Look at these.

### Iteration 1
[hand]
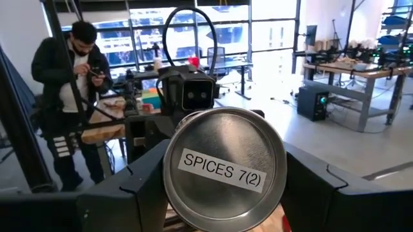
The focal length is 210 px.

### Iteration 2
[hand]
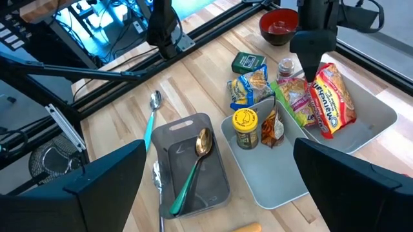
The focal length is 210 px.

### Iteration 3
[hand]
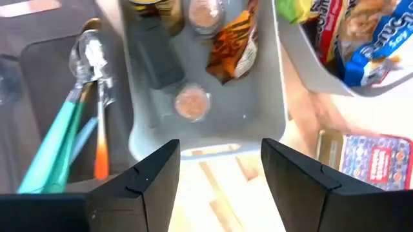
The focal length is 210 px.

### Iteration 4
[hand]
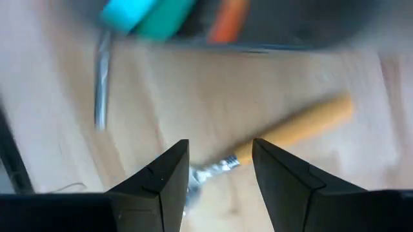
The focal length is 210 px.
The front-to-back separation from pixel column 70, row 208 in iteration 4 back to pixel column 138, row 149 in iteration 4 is 0.15 metres.
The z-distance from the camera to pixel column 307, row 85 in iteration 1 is 3.68 metres.
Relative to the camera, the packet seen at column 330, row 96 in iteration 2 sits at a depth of 0.41 metres.
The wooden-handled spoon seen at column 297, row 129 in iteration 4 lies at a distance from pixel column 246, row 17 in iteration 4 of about 0.10 metres.
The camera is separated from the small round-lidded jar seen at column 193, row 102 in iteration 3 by 0.20 metres.
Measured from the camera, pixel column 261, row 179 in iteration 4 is 0.09 metres away.
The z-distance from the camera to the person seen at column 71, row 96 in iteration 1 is 1.60 metres.
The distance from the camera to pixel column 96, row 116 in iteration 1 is 1.83 metres.
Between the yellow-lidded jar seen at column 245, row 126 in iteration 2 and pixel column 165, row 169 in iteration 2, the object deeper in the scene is pixel column 165, row 169 in iteration 2.
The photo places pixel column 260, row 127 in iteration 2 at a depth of 0.48 metres.
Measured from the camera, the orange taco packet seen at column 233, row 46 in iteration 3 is 0.20 metres away.
